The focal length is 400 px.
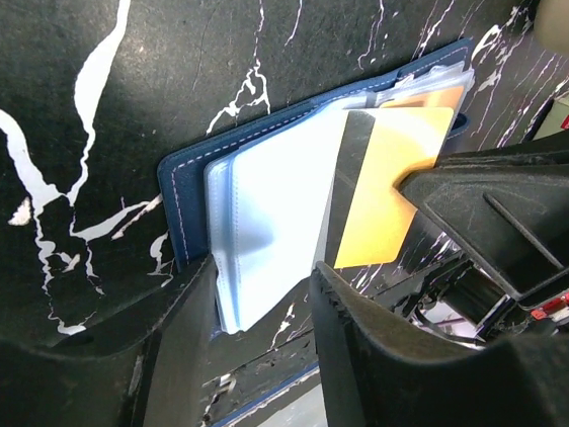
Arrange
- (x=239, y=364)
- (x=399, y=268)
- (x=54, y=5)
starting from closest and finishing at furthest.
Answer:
(x=54, y=5) < (x=239, y=364) < (x=399, y=268)

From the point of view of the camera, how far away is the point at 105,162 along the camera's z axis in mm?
98

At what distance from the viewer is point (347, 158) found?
158 mm

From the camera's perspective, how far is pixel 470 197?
6.95 inches

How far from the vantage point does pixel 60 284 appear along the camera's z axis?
11.1 centimetres

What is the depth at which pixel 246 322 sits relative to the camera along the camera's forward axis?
17.7cm

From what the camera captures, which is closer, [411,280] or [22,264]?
[22,264]

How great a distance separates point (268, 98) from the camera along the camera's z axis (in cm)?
12.4

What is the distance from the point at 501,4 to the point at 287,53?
0.442 feet

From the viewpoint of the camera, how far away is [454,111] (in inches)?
7.06

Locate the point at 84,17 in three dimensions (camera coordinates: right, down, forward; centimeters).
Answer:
(-4.0, -3.9, 7.6)

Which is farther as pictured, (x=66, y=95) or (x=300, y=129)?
(x=300, y=129)

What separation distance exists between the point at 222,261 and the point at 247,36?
0.077m

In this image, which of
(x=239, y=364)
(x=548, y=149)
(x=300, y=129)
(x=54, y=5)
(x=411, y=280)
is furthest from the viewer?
(x=411, y=280)

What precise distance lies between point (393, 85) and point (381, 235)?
0.245 ft

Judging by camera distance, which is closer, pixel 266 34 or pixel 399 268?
pixel 266 34

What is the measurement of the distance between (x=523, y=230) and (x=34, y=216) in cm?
18.7

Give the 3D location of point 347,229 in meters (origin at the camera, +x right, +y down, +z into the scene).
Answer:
(0.029, 0.007, 0.186)

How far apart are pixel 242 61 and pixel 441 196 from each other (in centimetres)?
11.1

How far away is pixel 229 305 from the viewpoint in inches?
6.44

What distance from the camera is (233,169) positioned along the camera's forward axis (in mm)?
121

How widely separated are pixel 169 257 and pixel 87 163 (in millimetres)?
51

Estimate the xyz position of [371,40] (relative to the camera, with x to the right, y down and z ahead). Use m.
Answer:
(0.031, -0.061, 0.141)
